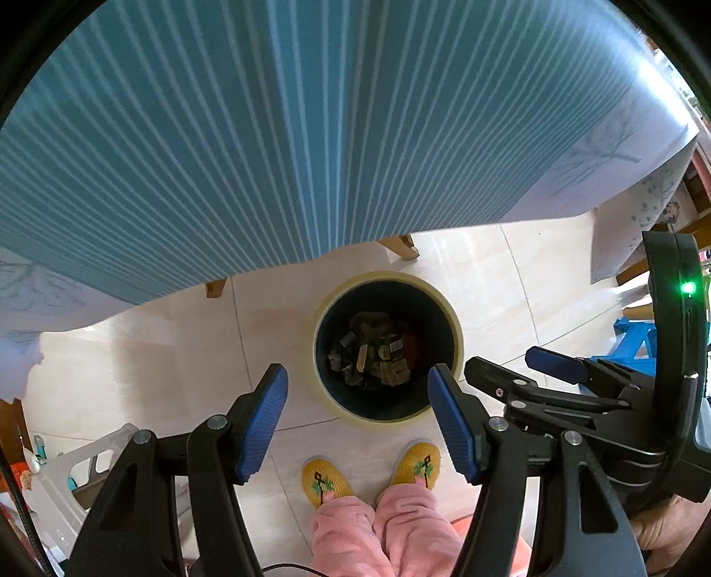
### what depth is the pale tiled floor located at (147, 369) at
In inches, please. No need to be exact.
Around 23 in

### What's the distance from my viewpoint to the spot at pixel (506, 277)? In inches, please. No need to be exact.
Around 26 in

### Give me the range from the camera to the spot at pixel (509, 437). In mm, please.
Around 63 mm

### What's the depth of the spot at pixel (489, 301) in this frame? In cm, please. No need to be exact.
Around 65 cm

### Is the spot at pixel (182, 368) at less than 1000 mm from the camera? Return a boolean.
True

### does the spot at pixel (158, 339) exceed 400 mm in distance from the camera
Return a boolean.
True

